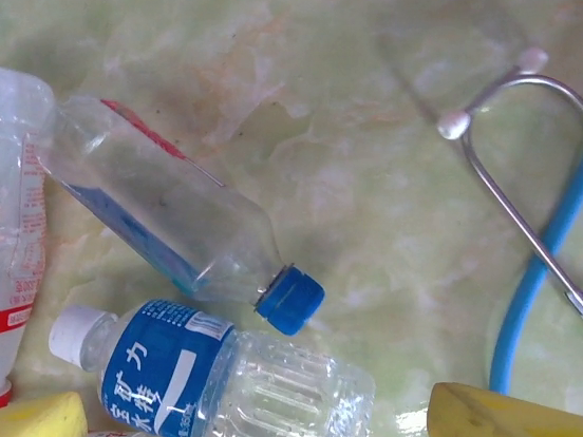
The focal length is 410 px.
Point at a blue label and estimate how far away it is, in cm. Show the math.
Position in the image: (168, 346)
Edge pixels: (140, 429), (184, 306)
Size in the image = sqrt((184 - 140)^2 + (429 - 306)^2) = 131 px
True size: about 5.9 cm
Depth = focal length * true size / size in the image = 410 * 5.9 / 131 = 18.5 cm
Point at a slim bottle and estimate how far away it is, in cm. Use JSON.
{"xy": [274, 410], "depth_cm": 18.2}
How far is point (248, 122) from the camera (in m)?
0.238
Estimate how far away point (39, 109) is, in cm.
21.8
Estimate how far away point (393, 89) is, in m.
0.223
